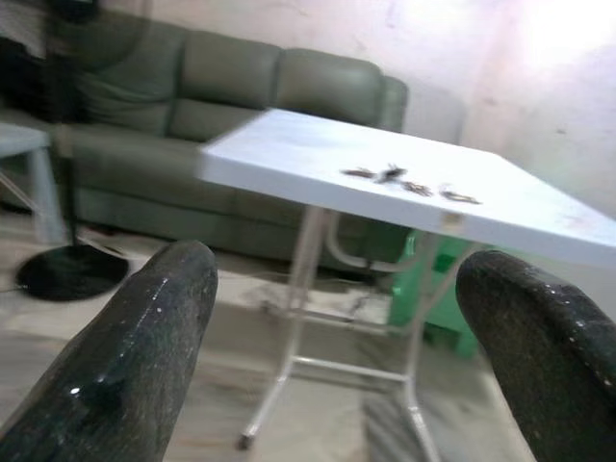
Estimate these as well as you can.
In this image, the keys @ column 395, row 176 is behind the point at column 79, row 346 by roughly 62.3cm.
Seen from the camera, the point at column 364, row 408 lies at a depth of 110.1cm.
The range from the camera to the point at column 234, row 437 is 94.4cm.
